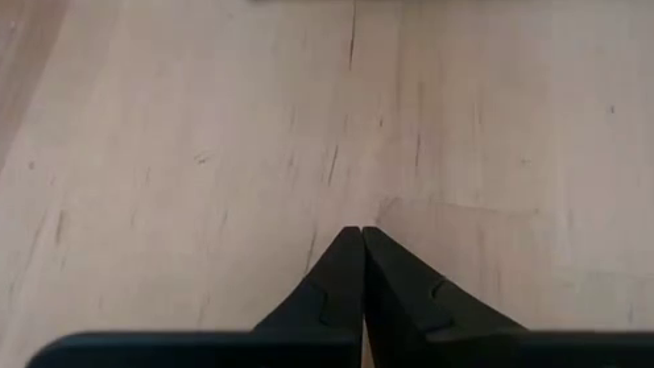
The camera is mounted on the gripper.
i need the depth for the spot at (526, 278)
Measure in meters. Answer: 0.107 meters
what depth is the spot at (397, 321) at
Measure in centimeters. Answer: 7.2 centimeters
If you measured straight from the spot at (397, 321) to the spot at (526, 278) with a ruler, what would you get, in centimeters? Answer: 5.2 centimeters
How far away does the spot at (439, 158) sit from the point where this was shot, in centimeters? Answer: 11.7 centimeters
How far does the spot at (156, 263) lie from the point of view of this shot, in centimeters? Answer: 11.3 centimeters
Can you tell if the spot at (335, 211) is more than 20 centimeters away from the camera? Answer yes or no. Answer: no
